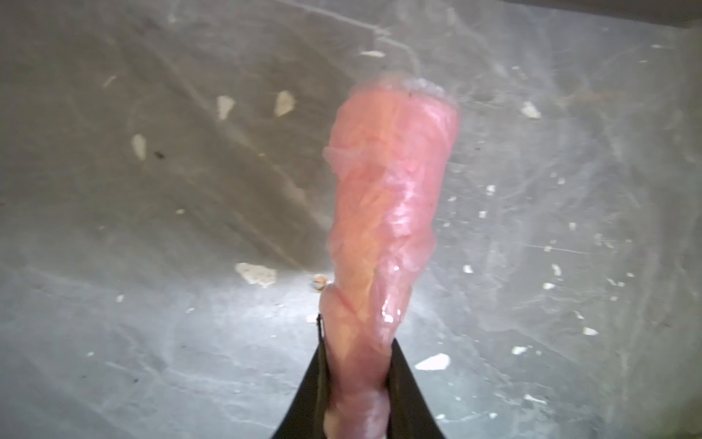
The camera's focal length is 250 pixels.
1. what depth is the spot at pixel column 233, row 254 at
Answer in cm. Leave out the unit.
13.3
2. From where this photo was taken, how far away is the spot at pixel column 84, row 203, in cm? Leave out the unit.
11.5
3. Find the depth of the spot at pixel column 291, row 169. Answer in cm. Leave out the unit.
13.6
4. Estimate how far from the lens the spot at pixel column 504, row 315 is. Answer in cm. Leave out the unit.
18.8
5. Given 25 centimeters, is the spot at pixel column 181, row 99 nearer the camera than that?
yes
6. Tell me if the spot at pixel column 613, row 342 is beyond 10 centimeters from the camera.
yes
